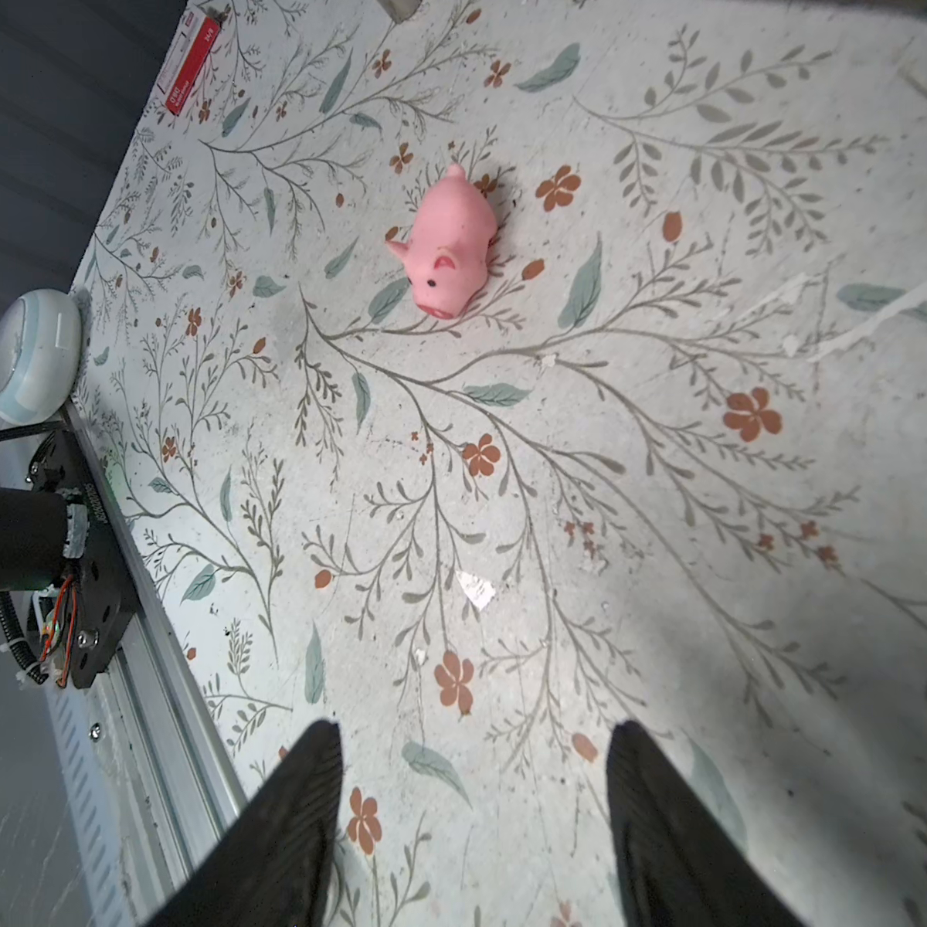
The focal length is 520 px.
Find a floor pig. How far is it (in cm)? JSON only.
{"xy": [453, 240], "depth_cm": 18.6}
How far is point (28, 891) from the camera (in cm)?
32.2
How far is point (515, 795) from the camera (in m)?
0.16
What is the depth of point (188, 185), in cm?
37.5
